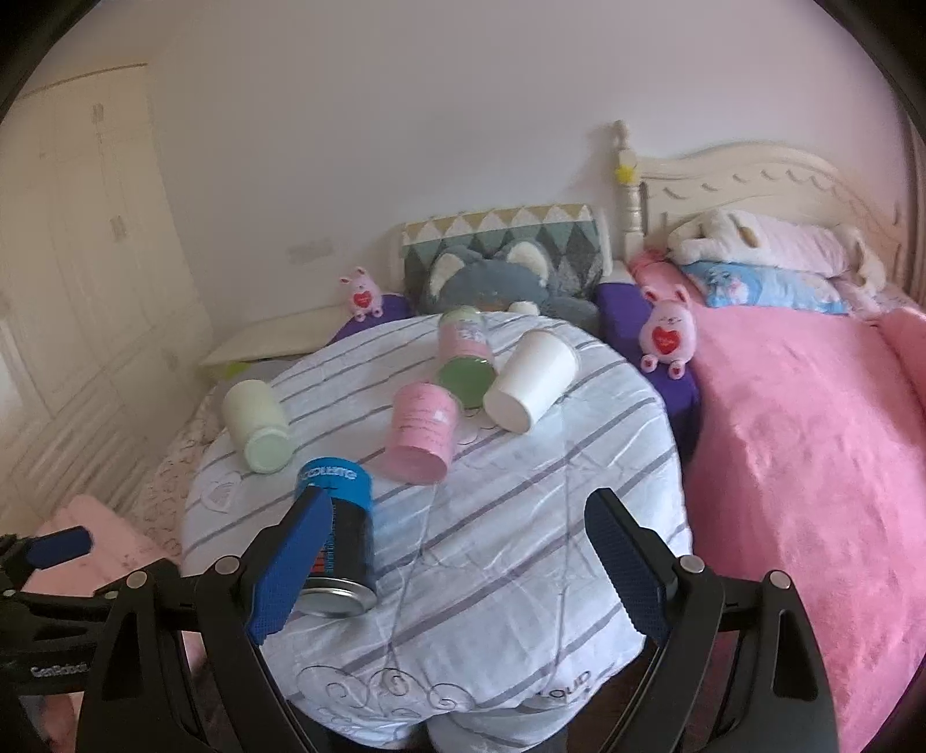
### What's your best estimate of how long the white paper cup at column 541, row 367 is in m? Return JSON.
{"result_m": 0.104}

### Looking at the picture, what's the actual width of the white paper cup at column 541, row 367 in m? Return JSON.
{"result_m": 0.058}

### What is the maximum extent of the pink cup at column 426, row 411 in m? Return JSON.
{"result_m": 0.089}

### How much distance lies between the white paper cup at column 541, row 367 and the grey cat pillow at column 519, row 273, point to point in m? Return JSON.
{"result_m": 0.740}

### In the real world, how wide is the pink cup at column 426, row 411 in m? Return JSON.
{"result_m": 0.054}

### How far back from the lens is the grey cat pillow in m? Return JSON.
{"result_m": 0.977}

